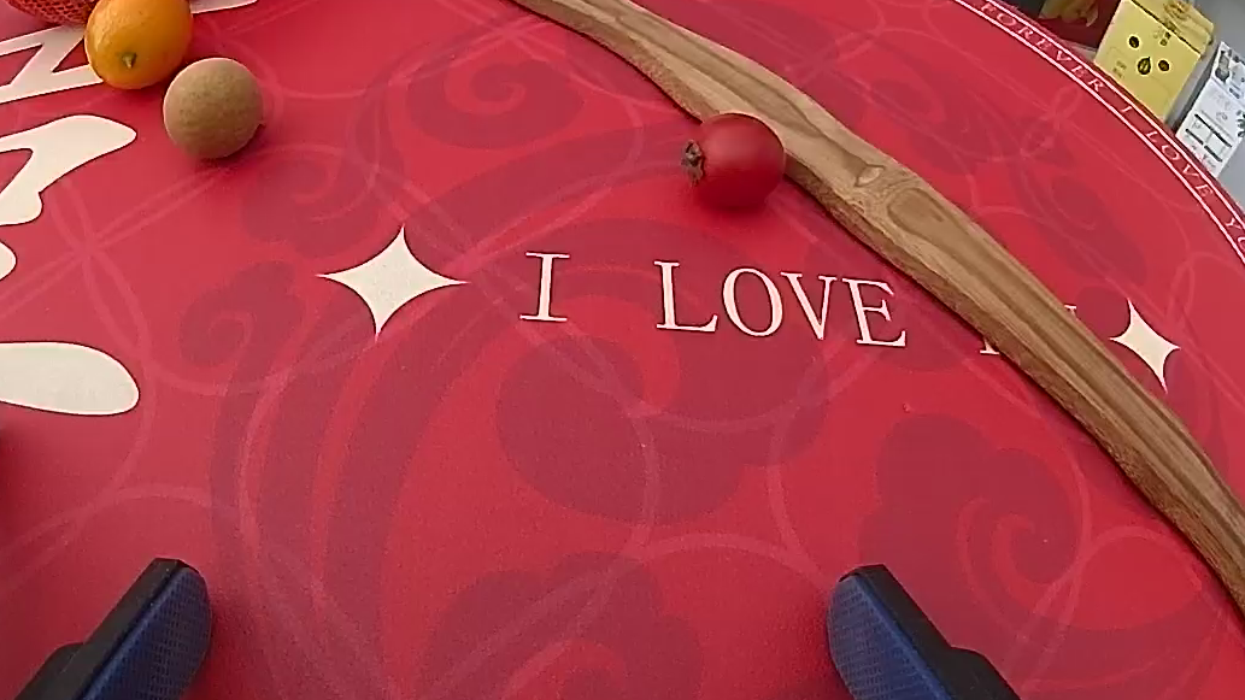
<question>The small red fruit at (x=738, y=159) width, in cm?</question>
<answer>Approx. 2.1 centimeters</answer>
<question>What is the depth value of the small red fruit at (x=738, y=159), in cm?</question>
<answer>Approx. 15.0 centimeters</answer>
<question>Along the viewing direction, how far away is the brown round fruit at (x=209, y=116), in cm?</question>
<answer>Approx. 15.8 centimeters</answer>
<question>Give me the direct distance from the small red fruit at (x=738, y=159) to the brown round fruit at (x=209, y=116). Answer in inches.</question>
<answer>Approx. 4.8 inches</answer>
